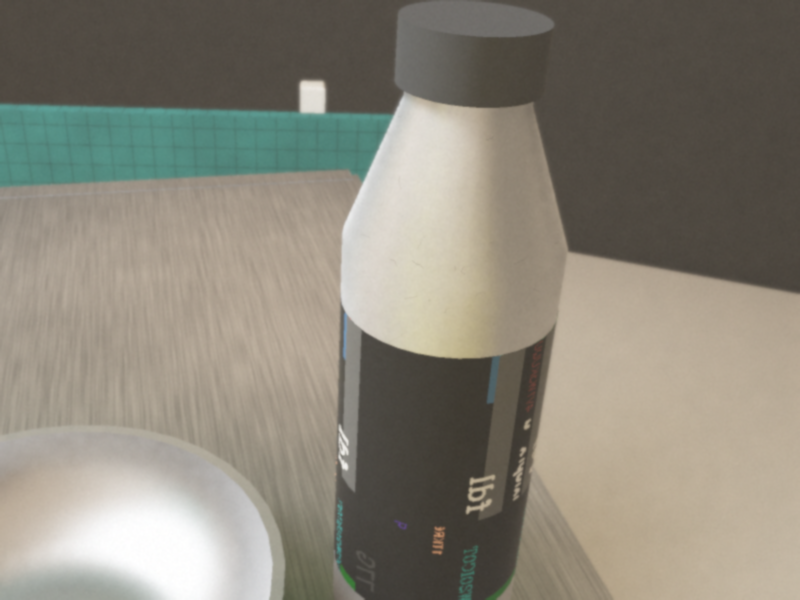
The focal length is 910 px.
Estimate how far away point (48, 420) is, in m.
0.305
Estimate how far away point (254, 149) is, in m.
1.059
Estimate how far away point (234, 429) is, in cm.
30.6
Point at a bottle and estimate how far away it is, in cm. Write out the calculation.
Pixel: (447, 313)
Edge pixels: (340, 298), (558, 305)
Apparent size = sqrt((558 - 340)**2 + (305 - 298)**2) = 218 px
Actual size ~ 4.7 cm
Distance = focal length * actual size / apparent size = 910 * 4.7 / 218 = 19.6 cm
